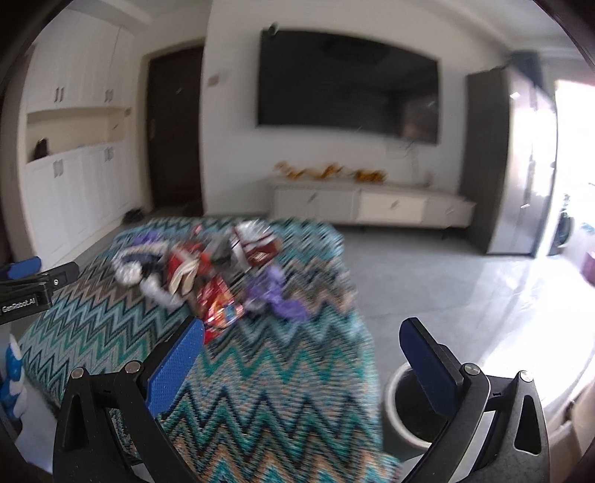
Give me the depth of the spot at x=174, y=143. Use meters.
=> The camera is 2.067m from the spot at x=174, y=143.
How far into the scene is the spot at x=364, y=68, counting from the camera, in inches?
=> Roughly 51.5in.
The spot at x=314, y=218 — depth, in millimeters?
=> The spot at x=314, y=218 sits about 1639mm away.
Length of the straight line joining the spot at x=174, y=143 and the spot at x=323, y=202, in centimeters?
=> Close to 185.8cm.
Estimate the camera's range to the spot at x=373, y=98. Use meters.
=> I'd say 1.434m.
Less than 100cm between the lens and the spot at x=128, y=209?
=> No.
